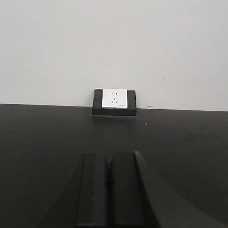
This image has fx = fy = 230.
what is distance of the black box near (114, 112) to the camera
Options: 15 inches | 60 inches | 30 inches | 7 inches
30 inches

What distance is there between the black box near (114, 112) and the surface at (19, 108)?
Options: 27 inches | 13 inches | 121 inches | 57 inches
13 inches

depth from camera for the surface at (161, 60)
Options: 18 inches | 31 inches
31 inches

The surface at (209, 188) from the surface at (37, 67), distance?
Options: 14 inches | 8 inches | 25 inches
25 inches

